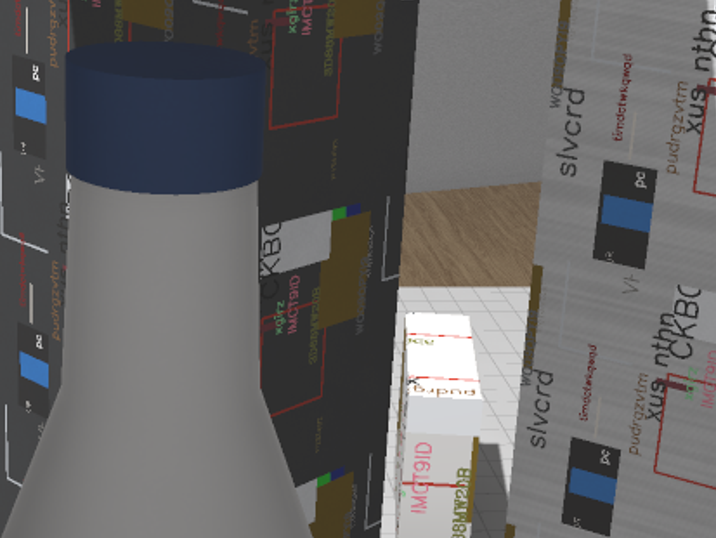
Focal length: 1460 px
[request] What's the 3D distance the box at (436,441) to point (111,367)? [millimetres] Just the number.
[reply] 310
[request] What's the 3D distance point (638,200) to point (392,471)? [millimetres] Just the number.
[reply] 298
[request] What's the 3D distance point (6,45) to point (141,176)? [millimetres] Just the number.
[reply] 138
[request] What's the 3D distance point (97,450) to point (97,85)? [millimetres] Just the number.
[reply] 56
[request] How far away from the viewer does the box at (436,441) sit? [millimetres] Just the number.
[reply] 523
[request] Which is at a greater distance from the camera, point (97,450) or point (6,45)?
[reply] point (6,45)
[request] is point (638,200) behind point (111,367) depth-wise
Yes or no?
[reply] yes
